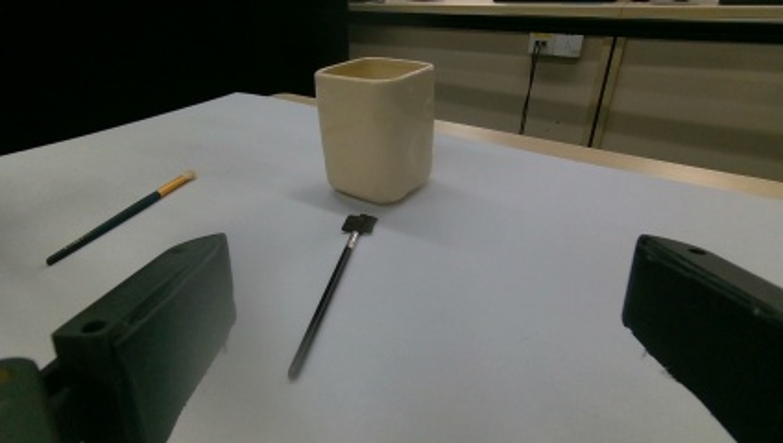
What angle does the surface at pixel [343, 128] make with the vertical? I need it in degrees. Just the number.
1
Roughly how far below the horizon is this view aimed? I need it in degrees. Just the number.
32
